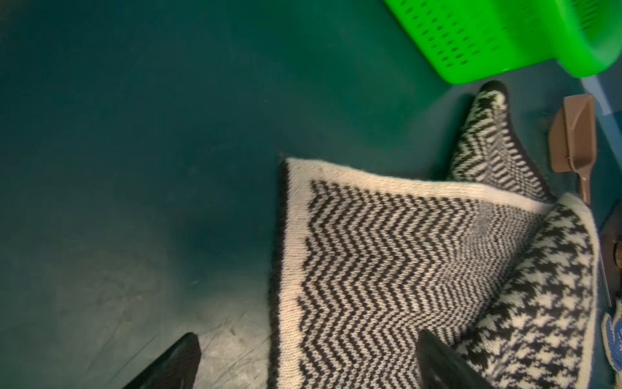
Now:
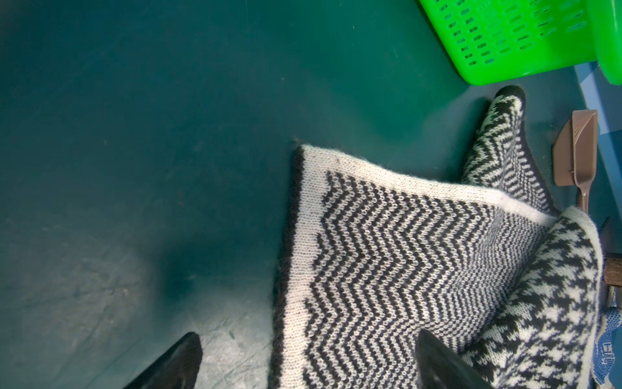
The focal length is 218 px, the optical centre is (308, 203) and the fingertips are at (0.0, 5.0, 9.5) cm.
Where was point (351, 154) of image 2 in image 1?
[334, 162]
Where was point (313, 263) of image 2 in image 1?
[303, 264]
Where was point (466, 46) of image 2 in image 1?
[441, 50]
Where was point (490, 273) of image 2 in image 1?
[482, 264]
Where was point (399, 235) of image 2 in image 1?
[385, 234]
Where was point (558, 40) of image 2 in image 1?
[521, 41]
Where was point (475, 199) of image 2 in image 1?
[458, 194]
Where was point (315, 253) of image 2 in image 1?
[304, 255]
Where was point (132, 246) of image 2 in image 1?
[143, 259]
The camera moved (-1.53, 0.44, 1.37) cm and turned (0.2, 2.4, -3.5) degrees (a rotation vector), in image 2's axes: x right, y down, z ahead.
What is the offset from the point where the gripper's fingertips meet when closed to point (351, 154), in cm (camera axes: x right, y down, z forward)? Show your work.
In image 1: (334, 162)
Lens distortion: small
Corrected for the turn = (334, 162) rotated by (-0.2, -2.4, 3.5) degrees = (327, 164)
Parallax in x = 327 − 351 = -24 px
Pixels from centre = 327 − 308 = 19 px
Depth = (focal length × move right − pixels from centre × move ahead) ÷ parallax = (218 × (-1.53) − 19 × 1.37) ÷ (-24) = (-333.54 − 26.03) ÷ (-24) = -359.57 ÷ (-24) = 15.0 cm
Right of the camera ≈ 3.0 cm
Down from the camera ≈ -3.2 cm
From the fingertips = (right, down, depth) − fingertips = (3.0, -3.2, 15.0) − (0.0, 5.0, 9.5) = (3.0, -8.2, 5.5) cm
Would the fingertips close on that exact spot? no
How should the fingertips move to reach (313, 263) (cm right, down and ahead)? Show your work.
In image 1: (303, 264)
Lens distortion: small
Corrected for the turn = (303, 264) rotated by (-0.2, -2.4, 3.5) degrees = (290, 264)
Parallax in x = 290 − 313 = -23 px
Pixels from centre = 290 − 308 = -18 px
Depth = (focal length × move right − pixels from centre × move ahead) ÷ parallax = (218 × (-1.53) − (-18) × 1.37) ÷ (-23) = (-333.54 − (-24.66)) ÷ (-23) = -308.88 ÷ (-23) = 13.4 cm
Right of the camera ≈ 0.3 cm
Down from the camera ≈ 3.5 cm
From the fingertips = (right, down, depth) − fingertips = (0.3, 3.5, 13.4) − (0.0, 5.0, 9.5) = (0.3, -1.5, 3.9) cm
Would the fingertips close on that exact spot? no
